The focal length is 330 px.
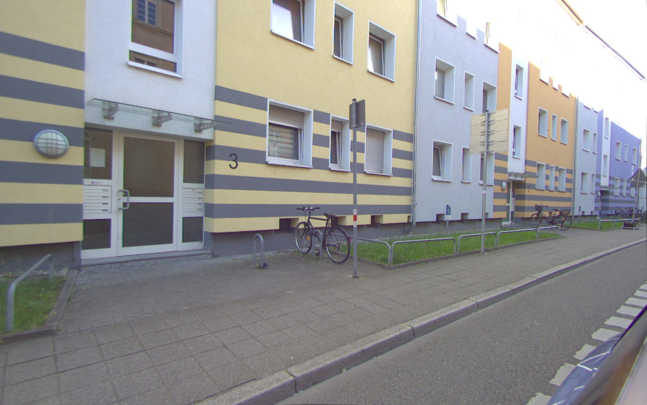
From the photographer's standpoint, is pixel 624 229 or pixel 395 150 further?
pixel 624 229

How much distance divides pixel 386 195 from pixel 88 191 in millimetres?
7418

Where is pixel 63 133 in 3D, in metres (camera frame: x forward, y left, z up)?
(4.88, 3.73, 0.92)

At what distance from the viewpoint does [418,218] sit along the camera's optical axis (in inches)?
441

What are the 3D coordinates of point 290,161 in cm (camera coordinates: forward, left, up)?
(810, 69, 86)

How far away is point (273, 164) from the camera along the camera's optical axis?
24.3 feet

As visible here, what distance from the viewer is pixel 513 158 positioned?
15.5m

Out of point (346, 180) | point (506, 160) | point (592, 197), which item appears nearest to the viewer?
point (346, 180)

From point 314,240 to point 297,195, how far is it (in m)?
1.29

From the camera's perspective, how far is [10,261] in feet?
15.5

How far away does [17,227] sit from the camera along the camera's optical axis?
15.3ft

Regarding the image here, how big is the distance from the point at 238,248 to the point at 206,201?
1.15m

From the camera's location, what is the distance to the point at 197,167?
6.74 meters

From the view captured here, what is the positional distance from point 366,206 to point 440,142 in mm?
4901

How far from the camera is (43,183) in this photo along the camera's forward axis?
4828mm

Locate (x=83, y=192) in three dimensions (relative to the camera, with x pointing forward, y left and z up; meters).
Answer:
(5.16, 3.63, 0.08)

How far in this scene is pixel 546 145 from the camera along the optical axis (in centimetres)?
1782

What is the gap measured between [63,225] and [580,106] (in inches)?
1040

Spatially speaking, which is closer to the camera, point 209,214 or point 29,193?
point 29,193

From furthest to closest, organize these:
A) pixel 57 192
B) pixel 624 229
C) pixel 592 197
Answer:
pixel 592 197 → pixel 624 229 → pixel 57 192

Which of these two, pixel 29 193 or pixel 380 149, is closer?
pixel 29 193

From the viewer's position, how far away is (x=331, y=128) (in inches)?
334

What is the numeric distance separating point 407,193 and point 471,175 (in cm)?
415
